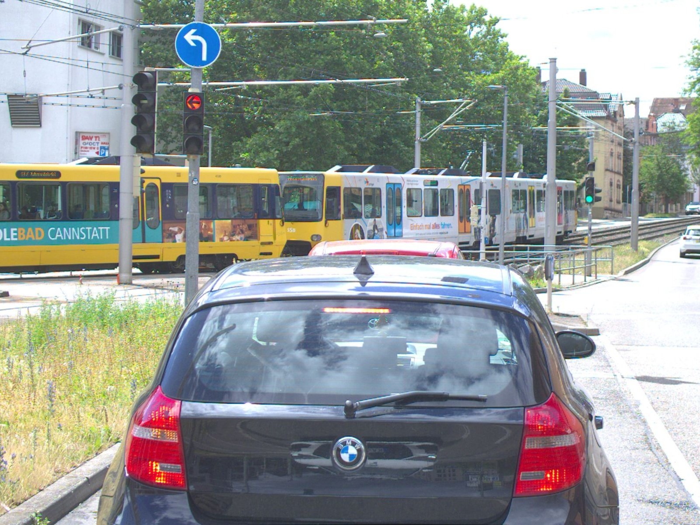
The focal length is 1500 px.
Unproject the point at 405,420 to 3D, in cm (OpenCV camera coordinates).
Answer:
(16, 44, 423)

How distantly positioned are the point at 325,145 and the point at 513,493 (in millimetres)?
68625

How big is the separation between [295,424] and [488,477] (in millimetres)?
583

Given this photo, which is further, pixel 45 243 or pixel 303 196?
pixel 303 196

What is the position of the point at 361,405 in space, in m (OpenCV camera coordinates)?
(0.03, 0.44, 4.61)

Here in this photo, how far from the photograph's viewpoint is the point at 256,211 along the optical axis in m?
50.4

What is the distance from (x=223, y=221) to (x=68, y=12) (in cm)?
2414

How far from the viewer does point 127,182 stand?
152 feet

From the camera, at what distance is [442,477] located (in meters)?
4.39

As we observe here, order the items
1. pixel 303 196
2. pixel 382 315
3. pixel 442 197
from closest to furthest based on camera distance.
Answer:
pixel 382 315 → pixel 303 196 → pixel 442 197

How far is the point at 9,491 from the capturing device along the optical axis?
25.3ft

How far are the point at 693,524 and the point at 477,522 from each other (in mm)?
4077

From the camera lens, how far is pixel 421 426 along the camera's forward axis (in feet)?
14.3

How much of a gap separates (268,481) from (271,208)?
4562cm

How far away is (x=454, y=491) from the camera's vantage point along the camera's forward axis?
170 inches

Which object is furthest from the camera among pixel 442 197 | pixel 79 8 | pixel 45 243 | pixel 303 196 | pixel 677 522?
pixel 79 8

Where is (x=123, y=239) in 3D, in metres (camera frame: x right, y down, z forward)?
(-6.97, -0.71, 46.15)

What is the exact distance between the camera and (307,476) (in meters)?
4.37

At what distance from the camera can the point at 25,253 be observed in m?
44.0

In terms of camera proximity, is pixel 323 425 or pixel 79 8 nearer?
pixel 323 425

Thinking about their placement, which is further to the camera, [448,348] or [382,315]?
[448,348]

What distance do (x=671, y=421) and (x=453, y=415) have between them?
8.45 meters

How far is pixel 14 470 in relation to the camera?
7965mm
